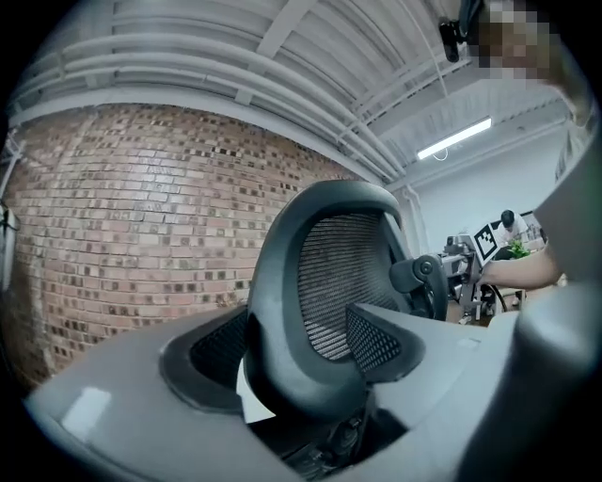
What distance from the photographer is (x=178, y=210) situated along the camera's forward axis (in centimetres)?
63.2

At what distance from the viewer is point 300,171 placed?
49.49 inches

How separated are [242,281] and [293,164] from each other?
108.9 centimetres

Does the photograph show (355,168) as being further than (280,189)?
Yes

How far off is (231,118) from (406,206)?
3596 mm

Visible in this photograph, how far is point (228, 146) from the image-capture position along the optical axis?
871mm

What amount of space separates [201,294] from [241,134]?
3.937ft

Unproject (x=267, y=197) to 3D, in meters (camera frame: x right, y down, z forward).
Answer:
(-0.246, -0.314, 0.991)

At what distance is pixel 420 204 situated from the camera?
2.49 m

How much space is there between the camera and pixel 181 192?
25.62 inches

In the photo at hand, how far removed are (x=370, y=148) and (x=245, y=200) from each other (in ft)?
5.72

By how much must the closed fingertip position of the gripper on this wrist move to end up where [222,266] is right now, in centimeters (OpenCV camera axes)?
(-44.9, 9.5, 61.8)

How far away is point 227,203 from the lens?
0.81 metres

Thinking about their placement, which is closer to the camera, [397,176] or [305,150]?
[305,150]

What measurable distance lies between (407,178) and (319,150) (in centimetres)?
204.7

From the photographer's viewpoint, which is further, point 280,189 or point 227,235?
point 280,189

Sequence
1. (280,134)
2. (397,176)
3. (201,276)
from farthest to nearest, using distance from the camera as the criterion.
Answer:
(397,176), (280,134), (201,276)

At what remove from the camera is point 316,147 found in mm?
1492

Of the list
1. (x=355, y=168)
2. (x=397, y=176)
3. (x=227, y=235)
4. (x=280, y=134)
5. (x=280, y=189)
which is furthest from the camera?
(x=397, y=176)

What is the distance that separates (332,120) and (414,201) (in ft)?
8.27

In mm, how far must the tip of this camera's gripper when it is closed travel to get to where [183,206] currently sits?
893

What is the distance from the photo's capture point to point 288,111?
125.0cm

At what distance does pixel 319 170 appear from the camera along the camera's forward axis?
4.700ft

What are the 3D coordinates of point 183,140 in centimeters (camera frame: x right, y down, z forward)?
(-79.5, -67.5, 67.6)

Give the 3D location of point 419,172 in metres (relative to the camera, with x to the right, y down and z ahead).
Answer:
(2.287, -1.309, 2.121)

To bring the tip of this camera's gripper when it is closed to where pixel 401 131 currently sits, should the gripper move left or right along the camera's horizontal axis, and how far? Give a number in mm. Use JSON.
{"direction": "right", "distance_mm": 1592}

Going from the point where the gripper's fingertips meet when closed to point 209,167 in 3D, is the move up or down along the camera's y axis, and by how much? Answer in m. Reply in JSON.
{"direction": "up", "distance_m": 0.532}
